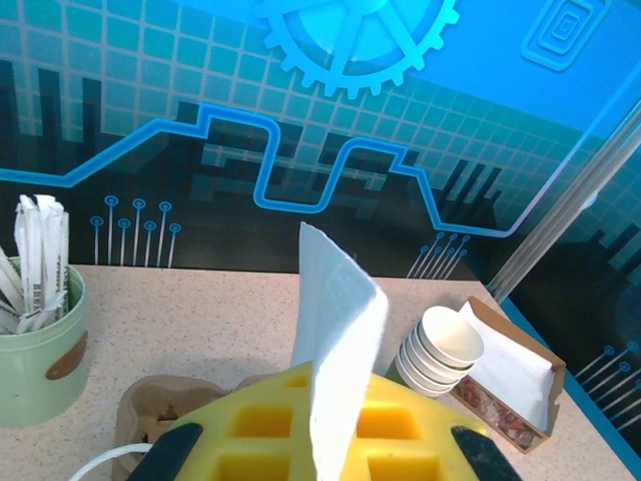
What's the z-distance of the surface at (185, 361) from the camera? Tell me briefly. The surface at (185, 361) is at a depth of 0.542 metres.
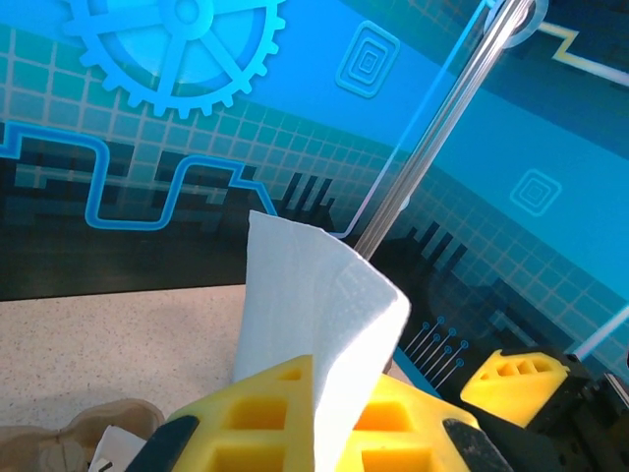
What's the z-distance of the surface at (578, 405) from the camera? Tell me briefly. The surface at (578, 405) is at a depth of 0.249 metres.
